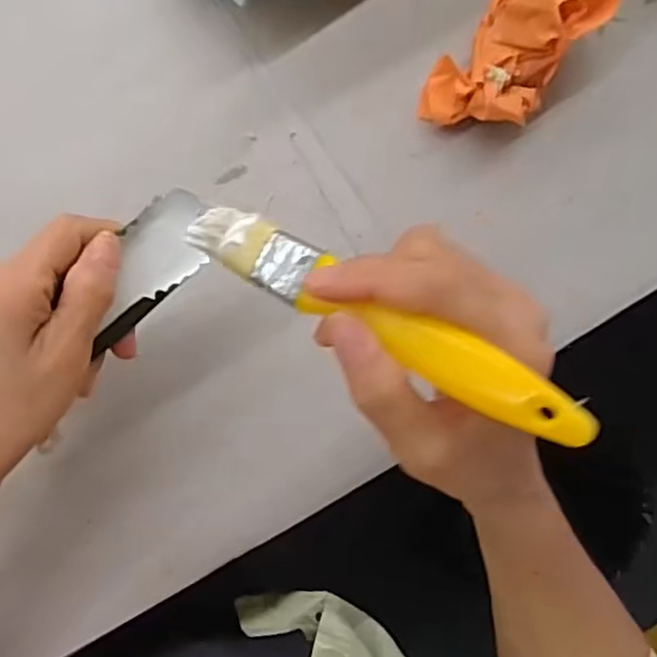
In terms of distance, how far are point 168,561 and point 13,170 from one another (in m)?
0.248

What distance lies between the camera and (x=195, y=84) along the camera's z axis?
425 mm

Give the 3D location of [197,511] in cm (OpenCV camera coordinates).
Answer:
(-7.4, 10.3, 37.3)

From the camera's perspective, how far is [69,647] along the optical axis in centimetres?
34.6

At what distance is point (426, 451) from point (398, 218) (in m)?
0.209

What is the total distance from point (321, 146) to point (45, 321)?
0.212 metres

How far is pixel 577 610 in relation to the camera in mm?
335

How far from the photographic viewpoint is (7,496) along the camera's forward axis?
356 mm

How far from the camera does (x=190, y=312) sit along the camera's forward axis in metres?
0.379

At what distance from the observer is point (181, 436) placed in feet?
1.234

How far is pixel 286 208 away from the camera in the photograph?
41.5cm

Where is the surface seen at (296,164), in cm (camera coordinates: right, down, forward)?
(-2.0, -9.4, 42.3)

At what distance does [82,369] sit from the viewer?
28.8cm

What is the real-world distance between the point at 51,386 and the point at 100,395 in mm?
91

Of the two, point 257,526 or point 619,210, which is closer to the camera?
point 257,526

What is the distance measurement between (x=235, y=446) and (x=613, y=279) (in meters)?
0.253

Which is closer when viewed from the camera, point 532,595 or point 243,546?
point 532,595

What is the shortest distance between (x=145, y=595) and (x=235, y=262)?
20.4cm

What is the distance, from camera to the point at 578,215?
0.455 meters

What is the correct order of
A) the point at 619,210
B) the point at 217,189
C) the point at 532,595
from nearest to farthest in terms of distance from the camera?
the point at 532,595, the point at 217,189, the point at 619,210

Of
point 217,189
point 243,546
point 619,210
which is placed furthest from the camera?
point 619,210

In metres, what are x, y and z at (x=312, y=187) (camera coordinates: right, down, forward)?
(-0.011, -0.081, 0.420)

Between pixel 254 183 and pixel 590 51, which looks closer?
pixel 254 183
